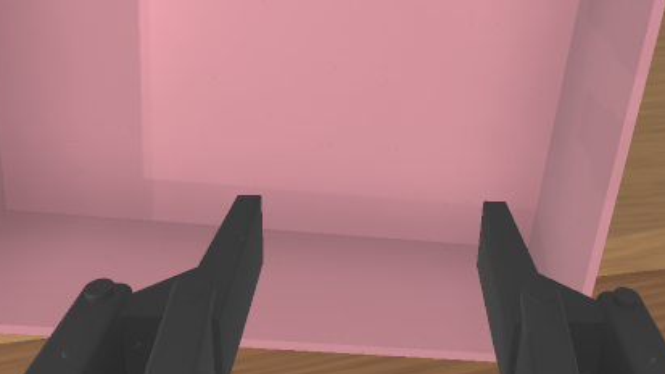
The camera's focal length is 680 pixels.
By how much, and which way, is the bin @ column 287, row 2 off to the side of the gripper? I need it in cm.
left 3.5

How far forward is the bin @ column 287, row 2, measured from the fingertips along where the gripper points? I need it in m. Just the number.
0.129

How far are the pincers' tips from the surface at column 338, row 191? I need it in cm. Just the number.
14.3

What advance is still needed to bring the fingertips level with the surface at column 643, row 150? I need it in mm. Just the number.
132

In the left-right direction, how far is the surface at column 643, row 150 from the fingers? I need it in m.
right 0.115

